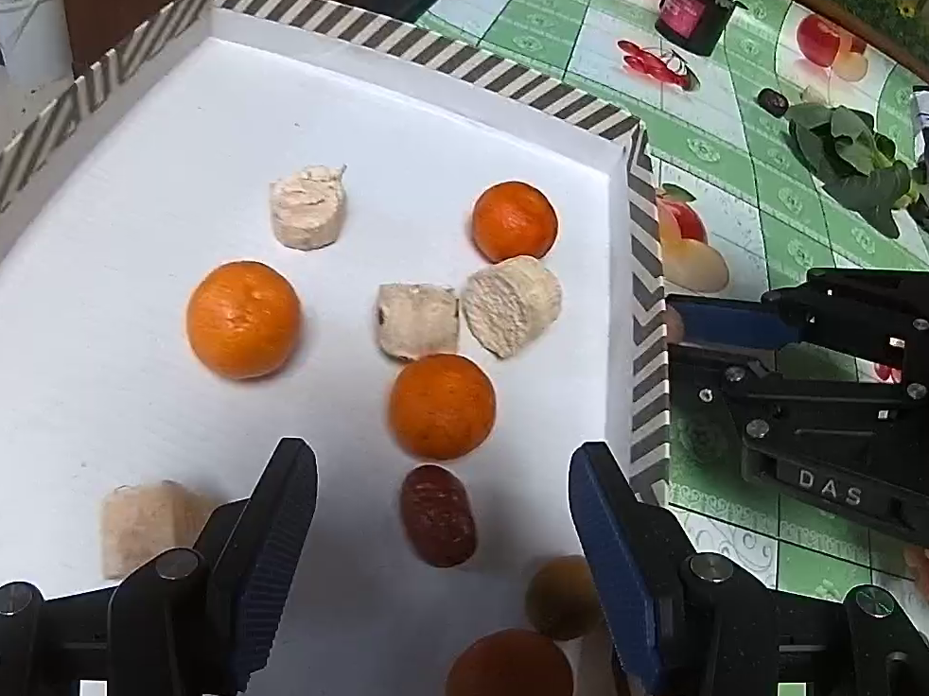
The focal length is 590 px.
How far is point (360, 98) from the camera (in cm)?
26.1
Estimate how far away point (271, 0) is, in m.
0.24
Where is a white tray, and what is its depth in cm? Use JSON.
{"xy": [24, 374], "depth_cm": 14.7}
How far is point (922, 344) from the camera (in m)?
0.15
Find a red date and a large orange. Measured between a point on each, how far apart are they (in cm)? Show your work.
Red date: pixel (434, 498), depth ≈ 15.2 cm
Large orange: pixel (245, 306), depth ≈ 15.2 cm
Gap across the image ≈ 7.3 cm
Depth gap = 15.2 - 15.2 = 0.0 cm
Distance = sqrt(gap across the image^2 + depth gap^2) = sqrt(7.3^2 + 0.0^2) = 7.3 cm
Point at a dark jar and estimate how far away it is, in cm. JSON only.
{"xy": [696, 11], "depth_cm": 40.4}
